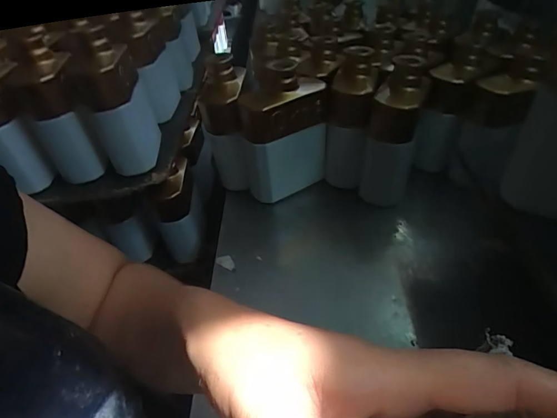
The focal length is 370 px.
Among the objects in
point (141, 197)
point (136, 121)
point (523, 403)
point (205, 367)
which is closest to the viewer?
point (523, 403)

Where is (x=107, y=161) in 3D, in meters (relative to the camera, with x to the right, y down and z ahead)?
(-0.215, -0.060, 0.461)

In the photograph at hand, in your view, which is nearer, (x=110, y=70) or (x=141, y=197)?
(x=110, y=70)

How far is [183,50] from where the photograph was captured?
2.132ft

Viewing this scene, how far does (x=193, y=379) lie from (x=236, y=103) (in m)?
0.300

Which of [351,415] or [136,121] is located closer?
[351,415]

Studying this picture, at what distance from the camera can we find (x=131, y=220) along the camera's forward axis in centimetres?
53.1

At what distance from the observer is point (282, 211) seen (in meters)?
0.473

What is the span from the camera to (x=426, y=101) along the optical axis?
1.305 ft

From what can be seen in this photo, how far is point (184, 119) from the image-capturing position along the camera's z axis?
605 mm

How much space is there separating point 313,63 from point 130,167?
260mm

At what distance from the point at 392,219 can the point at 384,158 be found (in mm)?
79

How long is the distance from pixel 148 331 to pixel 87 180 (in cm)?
31.8

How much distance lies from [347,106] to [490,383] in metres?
0.344

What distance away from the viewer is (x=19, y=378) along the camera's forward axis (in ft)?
0.500

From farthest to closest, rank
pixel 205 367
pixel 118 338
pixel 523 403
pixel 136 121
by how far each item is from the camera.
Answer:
pixel 136 121
pixel 118 338
pixel 205 367
pixel 523 403

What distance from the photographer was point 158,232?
1.774 feet

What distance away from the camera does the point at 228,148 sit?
465 mm

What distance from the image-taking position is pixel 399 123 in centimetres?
41.5

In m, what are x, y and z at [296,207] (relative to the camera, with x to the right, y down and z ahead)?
(0.023, -0.002, 0.475)

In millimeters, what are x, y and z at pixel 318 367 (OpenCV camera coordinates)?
(14, 57, 130)

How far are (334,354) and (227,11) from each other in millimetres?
1263

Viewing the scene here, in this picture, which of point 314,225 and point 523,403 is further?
point 314,225
